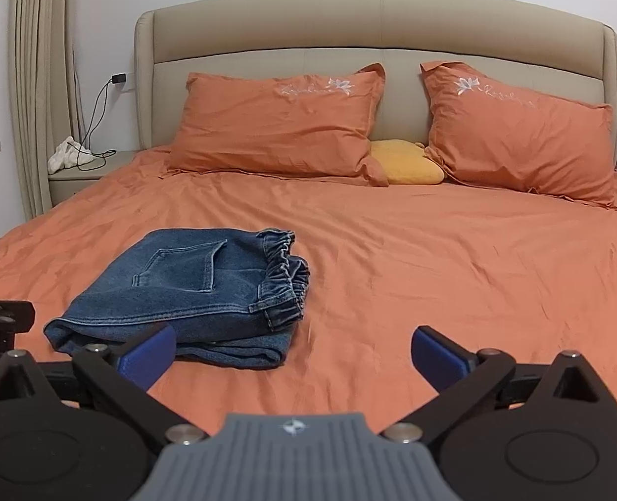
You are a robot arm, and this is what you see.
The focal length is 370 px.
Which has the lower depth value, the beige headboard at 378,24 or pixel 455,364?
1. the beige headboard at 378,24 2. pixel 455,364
2
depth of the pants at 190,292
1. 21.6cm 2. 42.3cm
2
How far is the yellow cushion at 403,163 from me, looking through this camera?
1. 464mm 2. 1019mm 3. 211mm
2
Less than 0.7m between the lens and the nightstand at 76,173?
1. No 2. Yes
1
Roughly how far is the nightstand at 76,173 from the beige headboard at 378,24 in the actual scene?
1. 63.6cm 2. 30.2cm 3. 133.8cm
3
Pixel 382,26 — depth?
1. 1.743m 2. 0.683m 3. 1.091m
3
